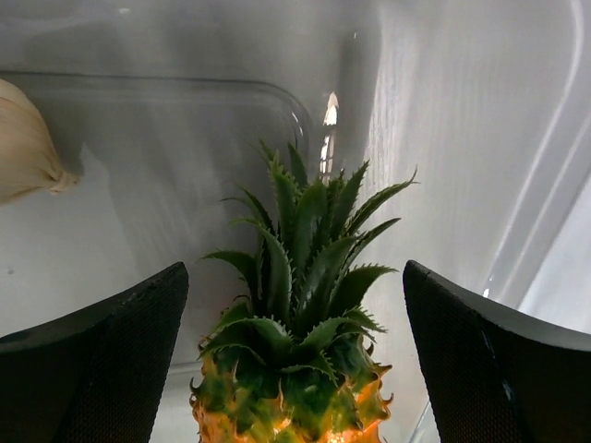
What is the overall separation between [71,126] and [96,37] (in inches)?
1.50

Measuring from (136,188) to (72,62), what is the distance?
0.057m

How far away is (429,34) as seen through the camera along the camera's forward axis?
0.159 m

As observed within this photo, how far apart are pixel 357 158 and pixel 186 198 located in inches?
3.47

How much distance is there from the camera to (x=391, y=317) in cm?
25.4

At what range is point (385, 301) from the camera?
0.801 ft

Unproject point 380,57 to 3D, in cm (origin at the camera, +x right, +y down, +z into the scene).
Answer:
(3.8, -7.2, 16.0)

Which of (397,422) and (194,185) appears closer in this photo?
(194,185)

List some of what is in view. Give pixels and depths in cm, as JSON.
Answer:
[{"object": "beige bulb", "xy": [23, 138], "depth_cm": 13.6}, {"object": "pineapple", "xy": [305, 277], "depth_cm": 14.1}]

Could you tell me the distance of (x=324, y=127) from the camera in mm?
172

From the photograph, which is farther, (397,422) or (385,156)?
(397,422)

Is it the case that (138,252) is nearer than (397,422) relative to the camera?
Yes

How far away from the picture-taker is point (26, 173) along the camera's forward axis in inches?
5.68

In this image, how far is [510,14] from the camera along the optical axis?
162 mm

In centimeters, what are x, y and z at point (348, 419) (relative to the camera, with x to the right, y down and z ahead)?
(2.2, 8.2, 14.5)

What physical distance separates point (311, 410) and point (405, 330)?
15.1 cm

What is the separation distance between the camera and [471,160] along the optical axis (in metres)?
0.199

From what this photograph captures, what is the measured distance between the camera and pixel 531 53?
174 mm
